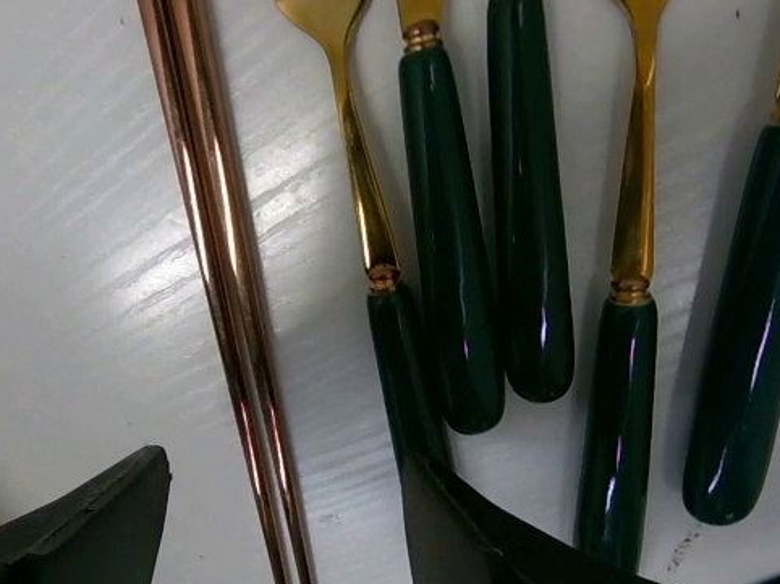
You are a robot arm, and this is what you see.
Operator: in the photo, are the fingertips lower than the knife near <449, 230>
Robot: Yes.
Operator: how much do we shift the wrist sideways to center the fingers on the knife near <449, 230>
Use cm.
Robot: Measured sideways from the fingers, the position of the knife near <449, 230> is 3 centimeters to the right.
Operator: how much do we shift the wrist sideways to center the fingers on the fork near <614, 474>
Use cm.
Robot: Measured sideways from the fingers, the position of the fork near <614, 474> is 7 centimeters to the right.
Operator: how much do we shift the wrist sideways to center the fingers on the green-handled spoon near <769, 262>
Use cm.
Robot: Measured sideways from the fingers, the position of the green-handled spoon near <769, 262> is 9 centimeters to the right.
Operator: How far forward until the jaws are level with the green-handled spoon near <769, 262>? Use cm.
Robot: Along the tool axis, the green-handled spoon near <769, 262> sits beyond the tool tip by 1 centimeter.
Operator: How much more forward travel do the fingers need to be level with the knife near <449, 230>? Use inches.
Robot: The remaining forward travel before the fingers are even with the knife near <449, 230> is 1 inch.
